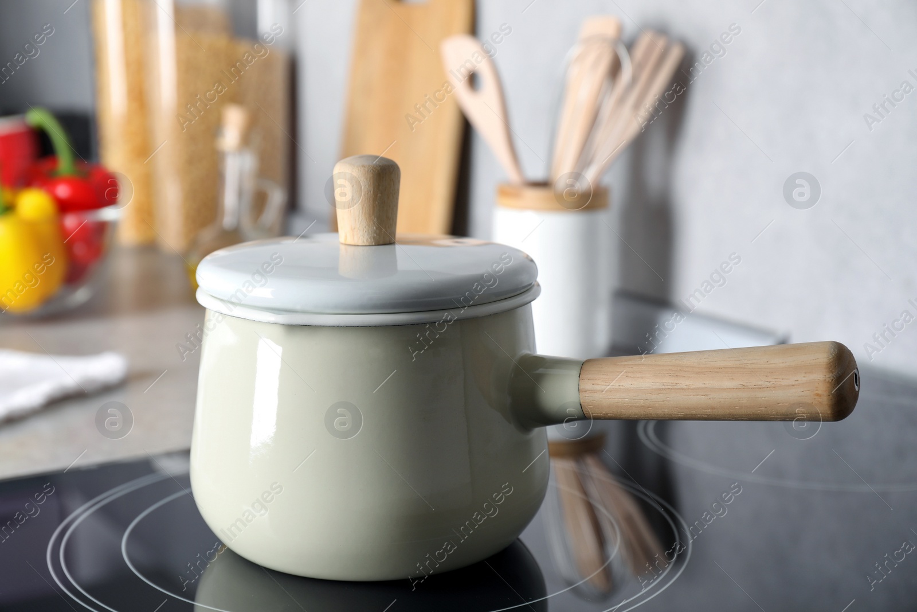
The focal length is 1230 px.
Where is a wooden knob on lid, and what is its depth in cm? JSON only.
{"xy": [366, 199], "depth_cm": 60.6}
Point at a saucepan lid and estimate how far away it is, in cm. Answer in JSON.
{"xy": [365, 265], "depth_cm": 57.4}
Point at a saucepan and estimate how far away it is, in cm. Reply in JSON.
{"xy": [420, 394], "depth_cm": 56.0}
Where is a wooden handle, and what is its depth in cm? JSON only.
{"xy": [725, 384], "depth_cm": 55.3}
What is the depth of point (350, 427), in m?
0.555
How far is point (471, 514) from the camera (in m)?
0.577
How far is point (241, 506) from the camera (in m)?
0.578
